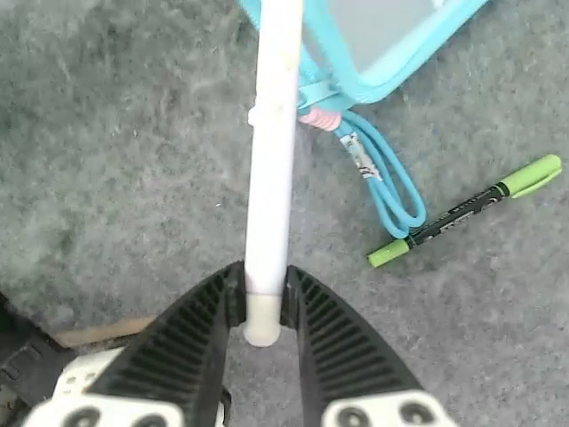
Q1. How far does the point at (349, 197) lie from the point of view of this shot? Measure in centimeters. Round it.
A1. 25 cm

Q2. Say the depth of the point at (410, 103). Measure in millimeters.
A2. 250 mm

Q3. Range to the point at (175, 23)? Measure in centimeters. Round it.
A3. 22 cm

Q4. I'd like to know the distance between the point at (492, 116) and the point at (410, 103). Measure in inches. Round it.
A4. 2 in

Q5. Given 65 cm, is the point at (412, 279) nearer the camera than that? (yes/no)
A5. yes

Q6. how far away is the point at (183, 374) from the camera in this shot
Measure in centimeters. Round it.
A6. 8 cm

